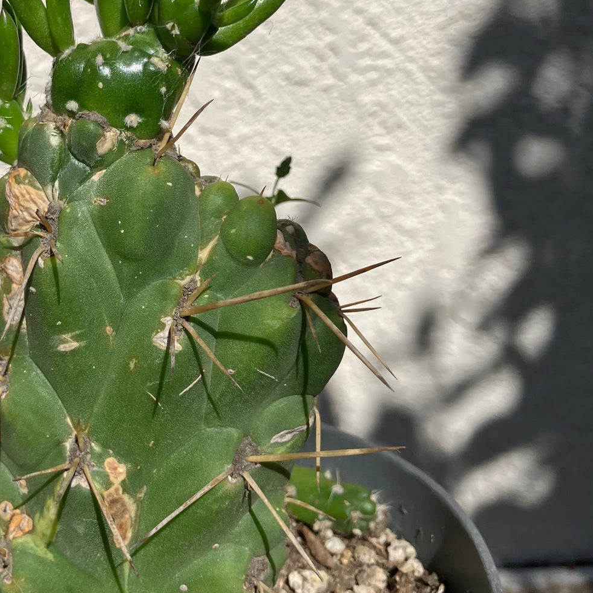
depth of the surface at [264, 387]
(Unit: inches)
It's roughly 9.9 in from the lens.

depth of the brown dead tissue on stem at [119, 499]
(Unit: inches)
It's roughly 10.0 in from the lens.

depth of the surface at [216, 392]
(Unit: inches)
It's roughly 9.8 in from the lens.

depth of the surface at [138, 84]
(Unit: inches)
It's roughly 9.4 in from the lens.

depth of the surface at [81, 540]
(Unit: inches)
It's roughly 10.2 in from the lens.

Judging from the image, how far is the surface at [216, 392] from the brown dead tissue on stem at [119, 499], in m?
Somewhere around 0.030 m.

